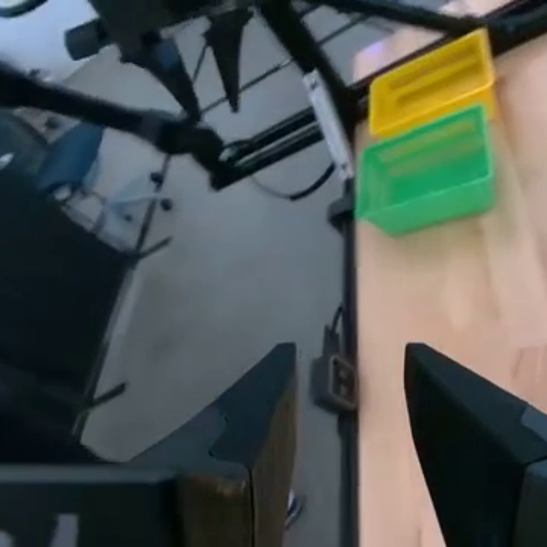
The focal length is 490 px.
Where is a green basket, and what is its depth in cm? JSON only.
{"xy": [427, 167], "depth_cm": 60.5}
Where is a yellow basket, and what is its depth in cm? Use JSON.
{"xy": [441, 82], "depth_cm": 64.3}
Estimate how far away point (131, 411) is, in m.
2.08
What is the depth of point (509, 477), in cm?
6.3
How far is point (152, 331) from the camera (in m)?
2.30
